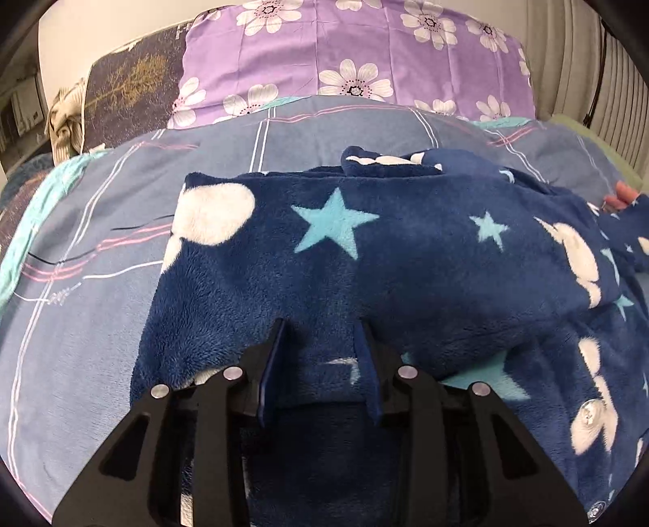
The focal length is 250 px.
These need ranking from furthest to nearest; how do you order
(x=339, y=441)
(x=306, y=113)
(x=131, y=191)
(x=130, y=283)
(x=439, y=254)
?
(x=306, y=113)
(x=131, y=191)
(x=130, y=283)
(x=439, y=254)
(x=339, y=441)

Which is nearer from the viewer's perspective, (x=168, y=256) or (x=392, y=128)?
(x=168, y=256)

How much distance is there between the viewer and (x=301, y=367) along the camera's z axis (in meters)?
0.10

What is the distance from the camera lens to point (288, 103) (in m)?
0.52

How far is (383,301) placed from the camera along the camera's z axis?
0.12 meters

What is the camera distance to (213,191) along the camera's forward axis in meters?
0.17

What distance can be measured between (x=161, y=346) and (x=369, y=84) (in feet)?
2.80

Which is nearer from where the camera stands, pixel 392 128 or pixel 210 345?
pixel 210 345

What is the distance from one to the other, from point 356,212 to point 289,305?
0.237 ft

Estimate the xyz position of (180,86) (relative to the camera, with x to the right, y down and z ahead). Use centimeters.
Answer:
(-49.0, -61.5, 59.7)

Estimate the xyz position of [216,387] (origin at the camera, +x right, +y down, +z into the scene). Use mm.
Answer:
(-34, 40, 69)

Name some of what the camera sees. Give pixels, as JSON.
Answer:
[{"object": "bed quilt", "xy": [89, 292]}]

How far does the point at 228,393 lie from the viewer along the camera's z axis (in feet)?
0.22

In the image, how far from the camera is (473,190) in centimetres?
15.0

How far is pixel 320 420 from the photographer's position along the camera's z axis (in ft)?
0.29

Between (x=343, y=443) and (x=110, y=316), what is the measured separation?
0.18m

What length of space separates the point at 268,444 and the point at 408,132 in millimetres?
463

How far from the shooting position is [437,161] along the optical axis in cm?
25.8
